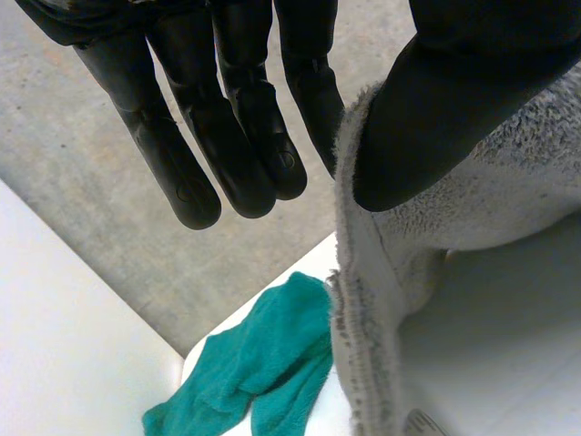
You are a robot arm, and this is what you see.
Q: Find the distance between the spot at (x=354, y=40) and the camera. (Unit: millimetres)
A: Approx. 735mm.
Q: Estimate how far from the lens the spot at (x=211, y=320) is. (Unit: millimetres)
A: Approx. 780mm.
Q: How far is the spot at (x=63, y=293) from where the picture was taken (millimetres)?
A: Approx. 576mm.
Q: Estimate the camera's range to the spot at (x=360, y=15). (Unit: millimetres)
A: Approx. 728mm.
